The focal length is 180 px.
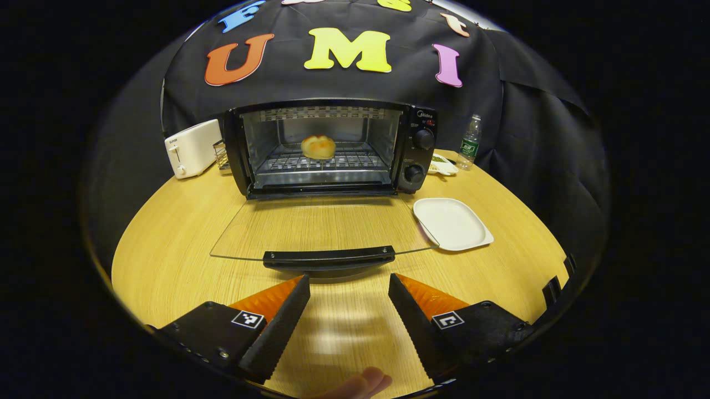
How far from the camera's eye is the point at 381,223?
0.281m

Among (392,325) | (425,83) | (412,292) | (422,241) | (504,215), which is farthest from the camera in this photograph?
(425,83)

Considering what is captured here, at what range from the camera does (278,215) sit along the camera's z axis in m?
0.283

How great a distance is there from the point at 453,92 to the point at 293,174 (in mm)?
803

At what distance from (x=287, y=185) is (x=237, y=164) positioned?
0.101 m

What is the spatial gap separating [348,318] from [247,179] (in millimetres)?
287

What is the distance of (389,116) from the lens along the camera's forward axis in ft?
0.854

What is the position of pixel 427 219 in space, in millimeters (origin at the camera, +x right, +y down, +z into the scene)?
(131, 32, 290)

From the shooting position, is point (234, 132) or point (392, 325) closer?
point (392, 325)

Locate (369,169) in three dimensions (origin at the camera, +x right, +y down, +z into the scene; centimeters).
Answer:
(3.2, -7.0, 32.3)

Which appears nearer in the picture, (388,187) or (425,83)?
(388,187)

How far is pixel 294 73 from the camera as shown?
44.9cm

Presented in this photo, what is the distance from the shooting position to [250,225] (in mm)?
257

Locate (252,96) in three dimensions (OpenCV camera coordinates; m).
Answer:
(-0.371, -0.451, 0.464)

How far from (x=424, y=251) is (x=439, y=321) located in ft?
0.603

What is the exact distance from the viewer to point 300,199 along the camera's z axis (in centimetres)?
32.0

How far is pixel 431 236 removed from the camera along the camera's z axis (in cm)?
25.5

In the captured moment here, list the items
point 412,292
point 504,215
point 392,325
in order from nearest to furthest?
point 412,292 < point 392,325 < point 504,215

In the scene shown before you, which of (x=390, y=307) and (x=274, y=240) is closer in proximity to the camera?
(x=390, y=307)

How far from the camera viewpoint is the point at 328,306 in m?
0.164

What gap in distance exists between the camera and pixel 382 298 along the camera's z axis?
0.175m

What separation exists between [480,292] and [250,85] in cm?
88.6

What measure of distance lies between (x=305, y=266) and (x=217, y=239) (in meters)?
0.181
